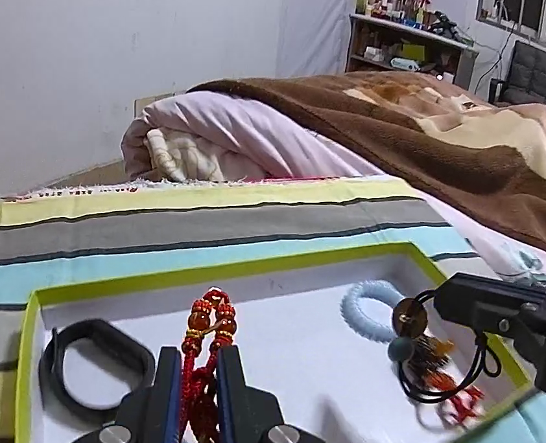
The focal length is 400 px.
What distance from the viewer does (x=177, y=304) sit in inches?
9.59

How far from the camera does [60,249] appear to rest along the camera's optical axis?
0.278 m

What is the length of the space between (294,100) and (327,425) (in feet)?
1.924

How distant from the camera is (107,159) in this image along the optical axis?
131.5 centimetres

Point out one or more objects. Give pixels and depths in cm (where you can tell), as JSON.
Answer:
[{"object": "brown blanket", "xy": [495, 160], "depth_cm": 65.2}, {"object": "coin charm", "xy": [408, 322], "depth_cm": 18.8}, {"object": "lime-green tray", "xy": [26, 361], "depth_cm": 16.2}, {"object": "red beaded cord bracelet", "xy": [211, 322]}]

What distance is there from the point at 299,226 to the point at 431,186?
35.1cm

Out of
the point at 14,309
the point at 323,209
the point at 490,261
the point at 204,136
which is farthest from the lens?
the point at 204,136

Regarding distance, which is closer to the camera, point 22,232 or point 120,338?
point 120,338

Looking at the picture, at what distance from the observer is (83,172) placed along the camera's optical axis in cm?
126.4

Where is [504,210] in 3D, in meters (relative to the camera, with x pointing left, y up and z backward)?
(-0.398, 0.026, -0.597)

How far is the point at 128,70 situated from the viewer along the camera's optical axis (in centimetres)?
123.0

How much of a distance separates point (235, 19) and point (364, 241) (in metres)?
1.450

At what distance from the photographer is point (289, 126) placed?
0.593 m

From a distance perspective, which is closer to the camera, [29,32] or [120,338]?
[120,338]

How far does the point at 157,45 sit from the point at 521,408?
4.659 ft

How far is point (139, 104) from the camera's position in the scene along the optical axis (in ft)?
4.360

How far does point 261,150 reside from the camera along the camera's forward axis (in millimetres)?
584

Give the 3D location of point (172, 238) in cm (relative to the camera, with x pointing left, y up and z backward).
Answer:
(8.0, -1.3, -31.3)
